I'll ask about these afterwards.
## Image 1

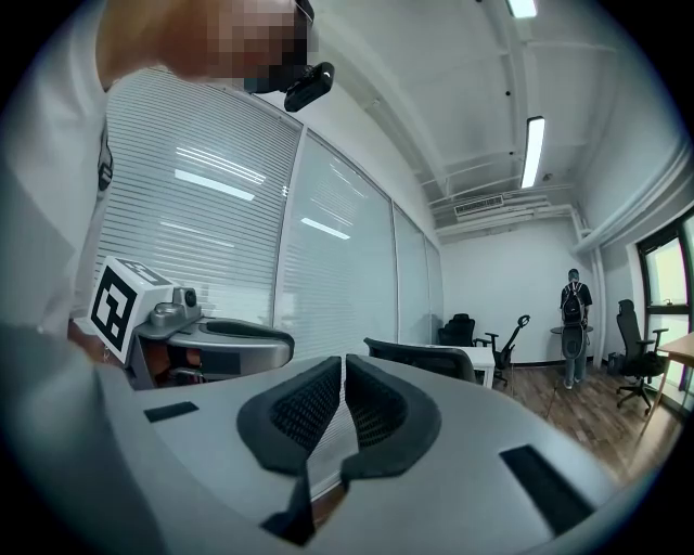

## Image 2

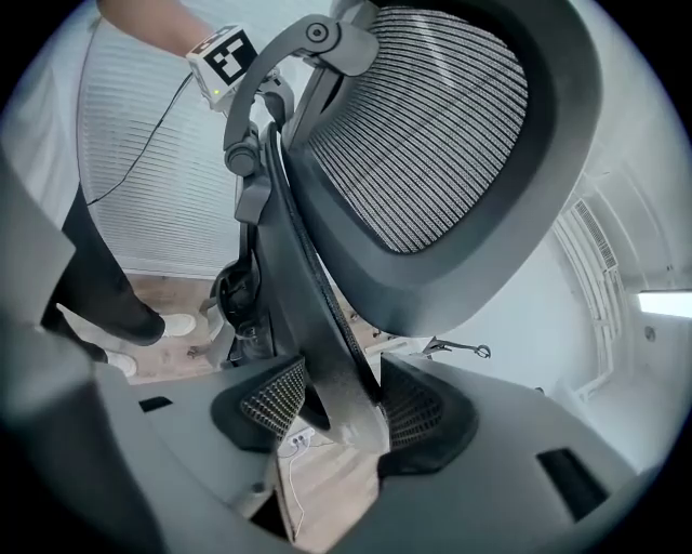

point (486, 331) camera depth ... 164 cm
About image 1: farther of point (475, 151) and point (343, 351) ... Point (475, 151)
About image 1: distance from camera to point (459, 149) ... 156 cm
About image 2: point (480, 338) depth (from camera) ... 166 cm
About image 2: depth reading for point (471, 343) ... 169 cm
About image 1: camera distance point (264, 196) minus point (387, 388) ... 52 cm
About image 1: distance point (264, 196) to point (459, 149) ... 242 cm
